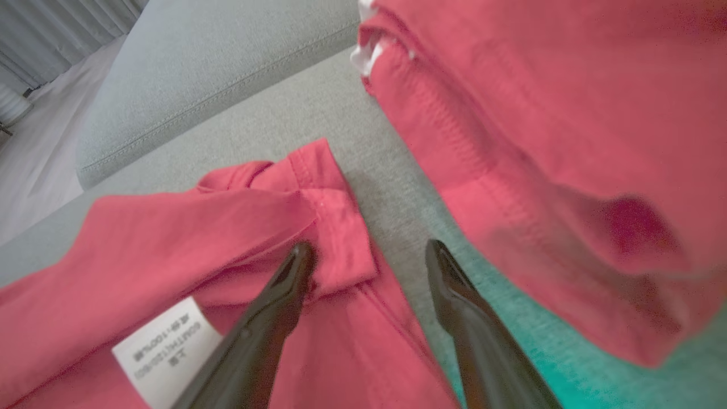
1. Compare the spot at pixel column 401, row 41 with the spot at pixel column 175, row 25: which one is closer to the camera?
spot at pixel column 401, row 41
2. For this image, determine the depth of the spot at pixel column 179, row 371. Use inches. Just the number.
3.3
3. Give me the depth of the spot at pixel column 495, row 200. Use inches. Just the number.
3.1
4. Give me the difference in range between the spot at pixel column 189, row 164 and the spot at pixel column 273, row 345, the first being farther. Use inches. Just the number.
4.3
5. Estimate how far the spot at pixel column 495, row 200 lies from the spot at pixel column 175, row 25 in the physical scene. Use inches. Just the number.
23.4
6. what depth is the spot at pixel column 525, row 302 at
Use inches. Just the number.
3.3
